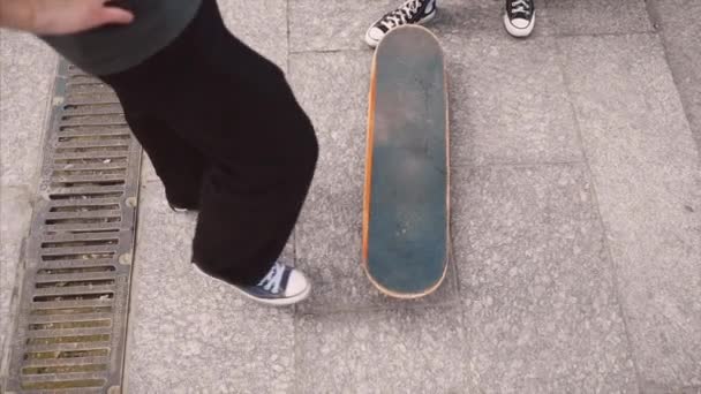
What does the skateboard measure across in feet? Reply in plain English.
The width across the skateboard works out to 0.7 ft.
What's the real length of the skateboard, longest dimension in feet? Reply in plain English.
In the real world, the longest dimension of the skateboard is about 2.5 ft.
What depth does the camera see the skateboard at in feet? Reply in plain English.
The skateboard has a depth from the camera of 6.8 ft.
